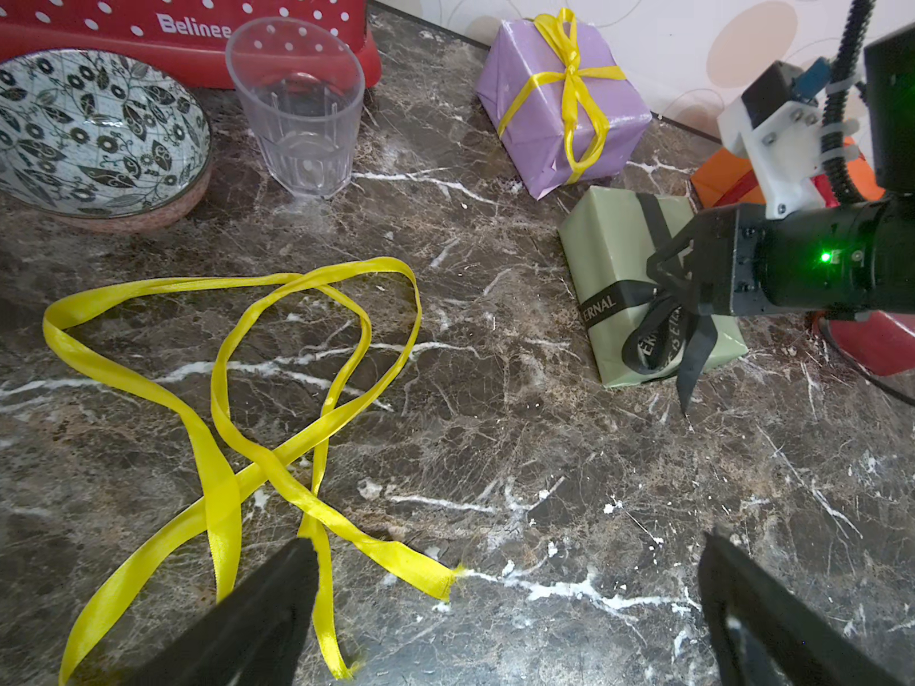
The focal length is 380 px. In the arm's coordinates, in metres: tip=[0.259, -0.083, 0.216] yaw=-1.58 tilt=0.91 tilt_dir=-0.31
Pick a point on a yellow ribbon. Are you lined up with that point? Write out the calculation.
Yellow ribbon: at (211, 515)
Where the gripper would land if lowered straight down: (402, 527)
Offset right in the picture: about -0.116 m
Offset up in the picture: about 0.008 m
Picture right, in the arm's axes = (cos(yaw), sin(yaw)) = (cos(-1.58), sin(-1.58)) = (-0.009, -1.000)
Picture up, in the arm's axes = (-sin(yaw), cos(yaw)) = (1.000, -0.009)
Move = offset right * picture right + offset up * picture up = -0.116 * (-0.009, -1.000) + 0.008 * (1.000, -0.009) = (0.009, 0.116) m
New position = tip + move = (0.259, -0.083) + (0.009, 0.116) = (0.268, 0.033) m
Length of the move = sqrt(0.009^2 + 0.116^2) = 0.116 m
Lined up (within 0.02 m)? 0.116 >= 0.02, so no
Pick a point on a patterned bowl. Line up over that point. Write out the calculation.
Patterned bowl: at (85, 132)
Where the gripper would land if lowered straight down: (402, 527)
Offset right in the picture: about -0.239 m
Offset up in the picture: about 0.238 m
Picture right, in the arm's axes = (cos(yaw), sin(yaw)) = (cos(-1.58), sin(-1.58)) = (-0.009, -1.000)
Picture up, in the arm's axes = (-sin(yaw), cos(yaw)) = (1.000, -0.009)
Move = offset right * picture right + offset up * picture up = -0.239 * (-0.009, -1.000) + 0.238 * (1.000, -0.009) = (0.240, 0.237) m
New position = tip + move = (0.259, -0.083) + (0.240, 0.237) = (0.499, 0.154) m
Length of the move = sqrt(0.240^2 + 0.237^2) = 0.337 m
Already lined up (within 0.02 m)? 0.337 >= 0.02, so no
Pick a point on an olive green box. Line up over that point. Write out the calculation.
Olive green box: at (604, 232)
Where the gripper would land if lowered straight down: (402, 527)
Offset right in the picture: about 0.151 m
Offset up in the picture: about 0.231 m
Picture right, in the arm's axes = (cos(yaw), sin(yaw)) = (cos(-1.58), sin(-1.58)) = (-0.009, -1.000)
Picture up, in the arm's axes = (-sin(yaw), cos(yaw)) = (1.000, -0.009)
Move = offset right * picture right + offset up * picture up = 0.151 * (-0.009, -1.000) + 0.231 * (1.000, -0.009) = (0.230, -0.153) m
New position = tip + move = (0.259, -0.083) + (0.230, -0.153) = (0.489, -0.236) m
Length of the move = sqrt(0.230^2 + (-0.153)^2) = 0.276 m
Already lined up (within 0.02 m)? 0.276 >= 0.02, so no
